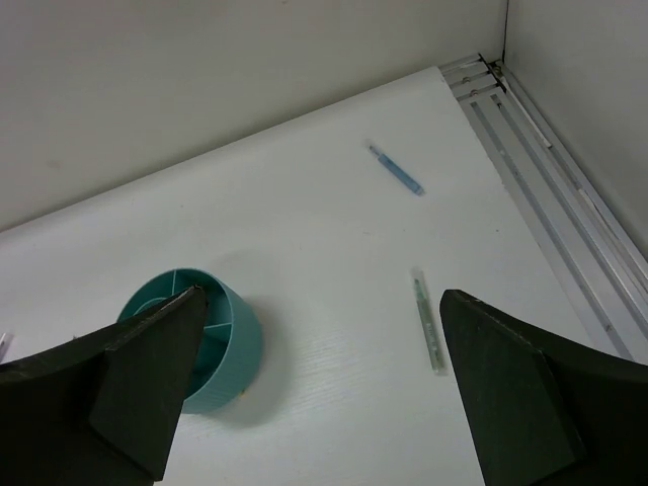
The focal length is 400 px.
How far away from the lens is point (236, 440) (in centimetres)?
43.5

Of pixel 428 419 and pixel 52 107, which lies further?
pixel 52 107

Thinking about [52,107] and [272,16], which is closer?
[272,16]

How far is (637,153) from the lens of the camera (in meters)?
0.416

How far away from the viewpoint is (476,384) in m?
0.114

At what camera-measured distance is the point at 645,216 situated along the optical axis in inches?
17.22

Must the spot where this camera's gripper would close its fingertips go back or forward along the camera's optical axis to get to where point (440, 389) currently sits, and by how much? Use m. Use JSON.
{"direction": "forward", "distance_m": 0.253}

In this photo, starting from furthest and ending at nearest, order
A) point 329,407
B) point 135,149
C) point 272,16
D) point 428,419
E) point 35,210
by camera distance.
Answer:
point 35,210
point 135,149
point 272,16
point 329,407
point 428,419

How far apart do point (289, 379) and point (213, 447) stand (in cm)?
11.1

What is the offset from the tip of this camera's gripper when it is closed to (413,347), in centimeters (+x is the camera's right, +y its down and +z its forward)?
(10.0, 9.3, 27.8)

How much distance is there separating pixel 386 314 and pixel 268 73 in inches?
14.51

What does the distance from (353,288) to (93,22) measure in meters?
0.432

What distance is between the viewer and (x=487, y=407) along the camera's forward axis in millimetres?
106

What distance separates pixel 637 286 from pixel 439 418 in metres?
0.258

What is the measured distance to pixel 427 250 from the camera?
18.61 inches

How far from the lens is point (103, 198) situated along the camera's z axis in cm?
67.4

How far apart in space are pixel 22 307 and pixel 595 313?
0.777 m

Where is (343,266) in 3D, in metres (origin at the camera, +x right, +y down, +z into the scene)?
(0.029, 0.031, 0.493)

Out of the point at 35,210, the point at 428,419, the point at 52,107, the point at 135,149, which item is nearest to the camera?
the point at 428,419

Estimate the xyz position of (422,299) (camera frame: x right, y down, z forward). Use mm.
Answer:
(115, 65, 448)

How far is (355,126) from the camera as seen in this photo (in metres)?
0.589

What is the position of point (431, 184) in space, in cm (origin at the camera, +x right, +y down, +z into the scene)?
(14.2, -7.2, 51.0)

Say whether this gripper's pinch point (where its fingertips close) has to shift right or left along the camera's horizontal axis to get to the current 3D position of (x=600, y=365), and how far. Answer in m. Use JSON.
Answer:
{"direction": "right", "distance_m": 0.053}

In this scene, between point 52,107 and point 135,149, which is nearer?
point 52,107

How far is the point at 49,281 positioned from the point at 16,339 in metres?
0.093

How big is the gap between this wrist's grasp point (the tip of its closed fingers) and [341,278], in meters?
0.340

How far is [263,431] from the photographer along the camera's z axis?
43.1 centimetres
